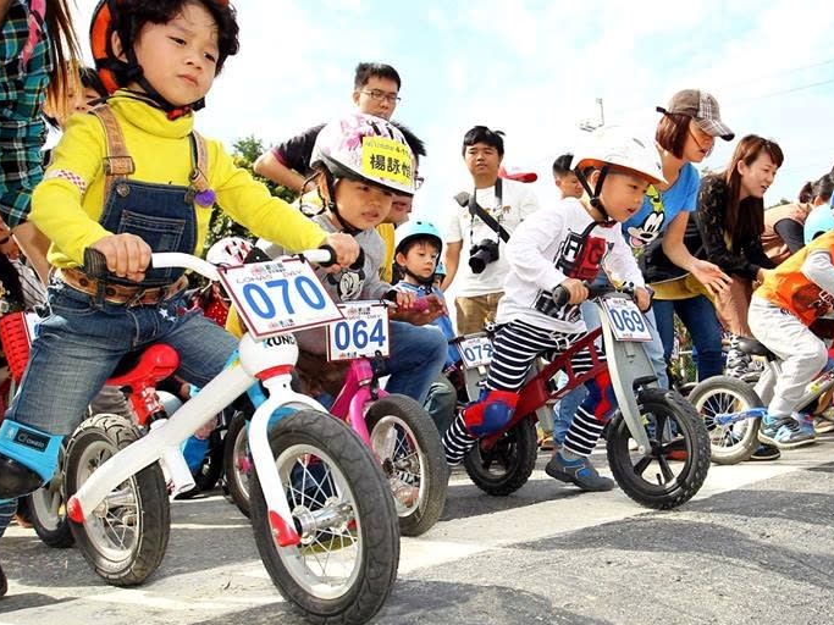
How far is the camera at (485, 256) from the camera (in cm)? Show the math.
Edge pixels: (482, 240), (482, 272)
Real size ≈ 22.4 cm
Apparent size = 272 − 240 = 32 px
Focal length ≈ 840 px
Depth = focal length × real size ÷ apparent size = 840 × 22.4 ÷ 32 = 588.0 cm
